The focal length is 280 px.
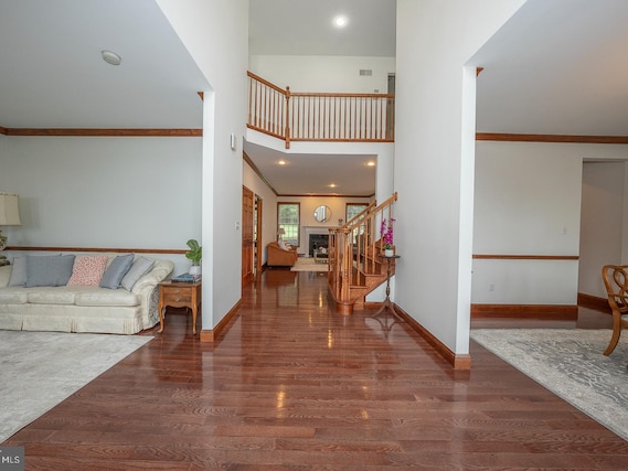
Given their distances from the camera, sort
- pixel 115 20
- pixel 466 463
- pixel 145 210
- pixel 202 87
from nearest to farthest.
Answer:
pixel 466 463
pixel 115 20
pixel 202 87
pixel 145 210

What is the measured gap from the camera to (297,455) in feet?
5.03

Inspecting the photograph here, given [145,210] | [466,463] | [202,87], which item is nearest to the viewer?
[466,463]

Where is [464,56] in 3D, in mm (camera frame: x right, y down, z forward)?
(1327, -1595, 2564)

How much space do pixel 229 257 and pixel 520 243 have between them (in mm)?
4494

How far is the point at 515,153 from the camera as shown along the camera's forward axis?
4.53 metres

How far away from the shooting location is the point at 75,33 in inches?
85.5

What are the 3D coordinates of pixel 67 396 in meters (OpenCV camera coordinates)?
(-1.80, 1.17, 1.95)

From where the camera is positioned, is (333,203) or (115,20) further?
(333,203)

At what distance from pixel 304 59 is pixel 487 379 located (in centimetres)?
730

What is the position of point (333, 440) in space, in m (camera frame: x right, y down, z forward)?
(0.11, 1.20, 1.64)

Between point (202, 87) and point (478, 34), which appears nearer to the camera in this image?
point (478, 34)

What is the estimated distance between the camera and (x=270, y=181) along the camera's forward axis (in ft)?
27.3

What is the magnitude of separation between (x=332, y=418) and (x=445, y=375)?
1.19m

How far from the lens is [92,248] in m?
4.36

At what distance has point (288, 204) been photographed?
11.5 metres

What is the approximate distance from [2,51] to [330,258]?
4840 mm

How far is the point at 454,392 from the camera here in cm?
222

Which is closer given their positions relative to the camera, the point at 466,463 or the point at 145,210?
the point at 466,463

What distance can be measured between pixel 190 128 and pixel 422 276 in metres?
4.03

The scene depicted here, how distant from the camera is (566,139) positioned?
14.9 feet

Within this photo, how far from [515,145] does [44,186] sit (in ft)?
24.6

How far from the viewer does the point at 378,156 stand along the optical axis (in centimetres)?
514
